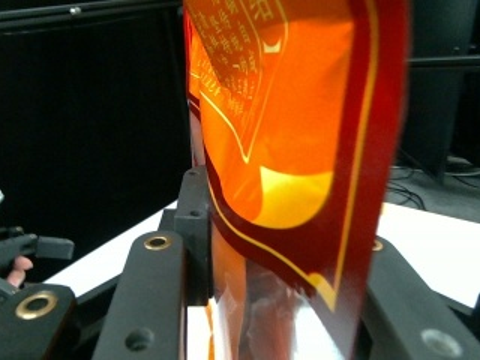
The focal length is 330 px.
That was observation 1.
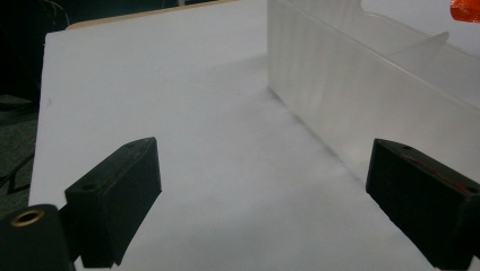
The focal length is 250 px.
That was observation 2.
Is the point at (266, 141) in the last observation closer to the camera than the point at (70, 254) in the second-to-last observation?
Yes.
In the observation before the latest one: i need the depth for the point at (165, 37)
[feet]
4.2ft.
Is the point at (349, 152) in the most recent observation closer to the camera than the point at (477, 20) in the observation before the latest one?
Yes.
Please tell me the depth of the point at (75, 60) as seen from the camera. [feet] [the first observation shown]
3.4ft.
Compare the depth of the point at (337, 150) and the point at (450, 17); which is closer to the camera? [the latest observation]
The point at (337, 150).
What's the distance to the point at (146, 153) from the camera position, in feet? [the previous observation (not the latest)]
4.3ft.
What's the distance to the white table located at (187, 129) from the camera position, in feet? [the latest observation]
0.7ft.
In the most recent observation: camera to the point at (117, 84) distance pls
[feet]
0.8ft.
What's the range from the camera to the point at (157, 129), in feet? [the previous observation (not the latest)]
4.4ft.
